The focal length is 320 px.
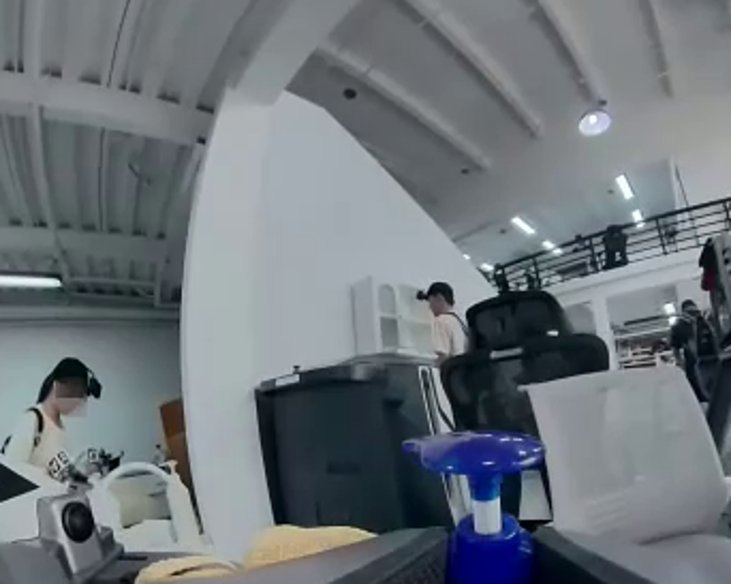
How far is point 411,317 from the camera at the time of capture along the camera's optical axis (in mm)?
2774

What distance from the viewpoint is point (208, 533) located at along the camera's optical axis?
93.7 cm

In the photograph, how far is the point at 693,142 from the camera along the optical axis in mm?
3575

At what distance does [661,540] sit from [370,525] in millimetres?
830

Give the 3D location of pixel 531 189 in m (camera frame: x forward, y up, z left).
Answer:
(5.753, 2.133, -3.018)

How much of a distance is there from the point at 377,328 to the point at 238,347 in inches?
54.29

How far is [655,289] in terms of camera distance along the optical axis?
396.5 cm

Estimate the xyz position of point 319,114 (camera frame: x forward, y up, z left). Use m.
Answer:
(3.106, 1.642, 0.495)

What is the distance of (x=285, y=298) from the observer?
2348mm

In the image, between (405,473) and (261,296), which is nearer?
(405,473)

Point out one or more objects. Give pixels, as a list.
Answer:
- blue pump (475,454)

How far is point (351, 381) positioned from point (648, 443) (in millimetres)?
854

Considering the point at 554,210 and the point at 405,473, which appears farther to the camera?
the point at 554,210

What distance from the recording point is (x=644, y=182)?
457.5 centimetres

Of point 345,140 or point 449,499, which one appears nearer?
point 449,499

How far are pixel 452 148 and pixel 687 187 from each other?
14.106 ft

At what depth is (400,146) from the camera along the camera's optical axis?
604.3cm

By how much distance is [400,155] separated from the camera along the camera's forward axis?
617.7 centimetres
